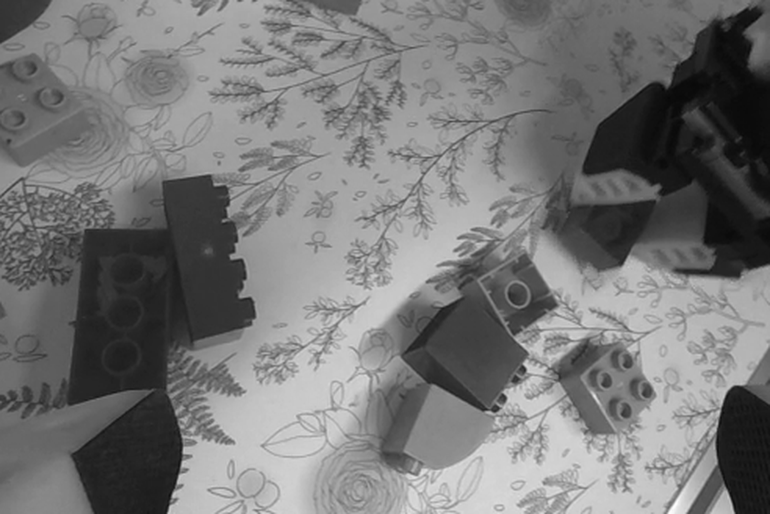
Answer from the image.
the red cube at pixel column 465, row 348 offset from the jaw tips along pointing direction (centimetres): 13
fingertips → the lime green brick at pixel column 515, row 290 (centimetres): 20
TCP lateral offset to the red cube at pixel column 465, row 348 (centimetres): right by 1
